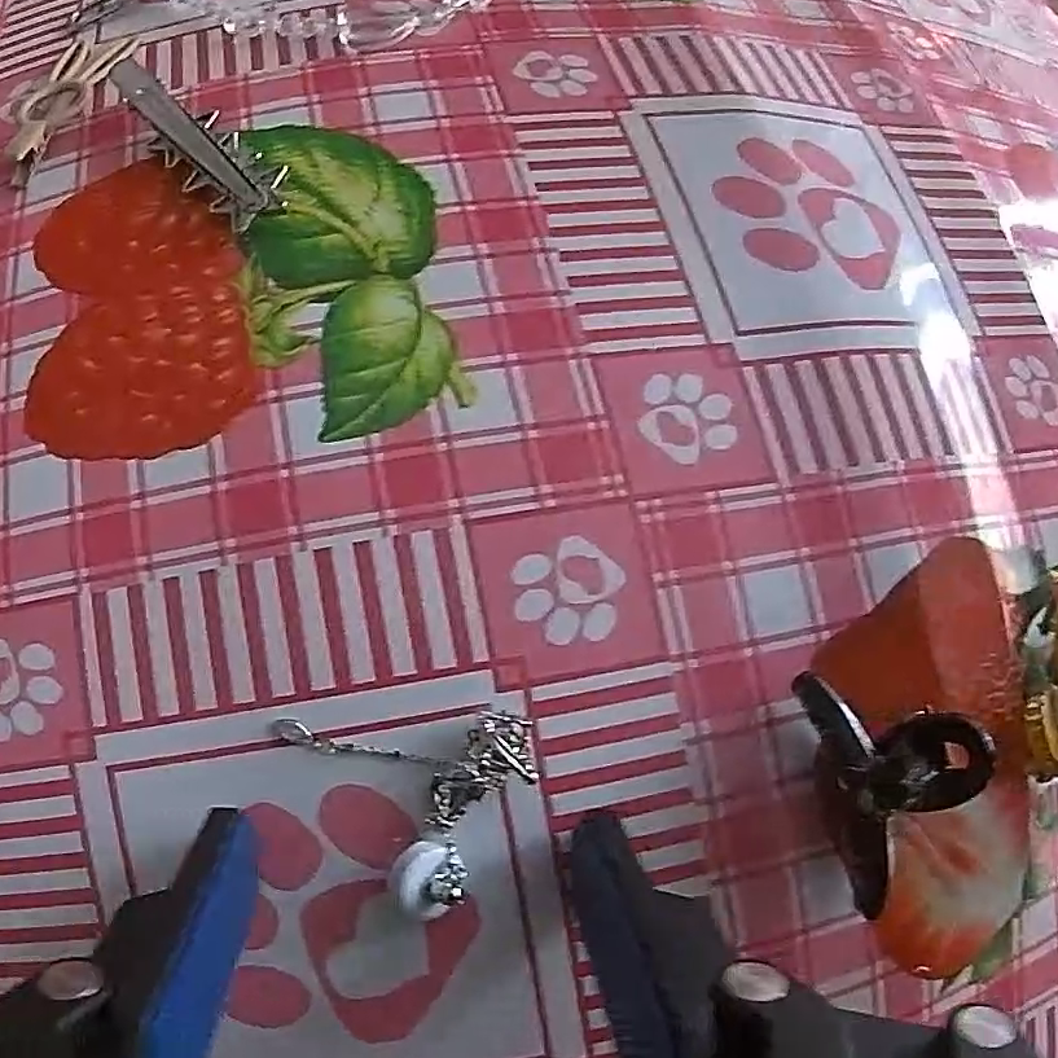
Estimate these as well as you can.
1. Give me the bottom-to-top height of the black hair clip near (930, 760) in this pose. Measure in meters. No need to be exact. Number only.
0.02
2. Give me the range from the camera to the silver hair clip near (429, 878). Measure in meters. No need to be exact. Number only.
0.12
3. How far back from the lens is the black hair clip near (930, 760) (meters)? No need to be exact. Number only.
0.11
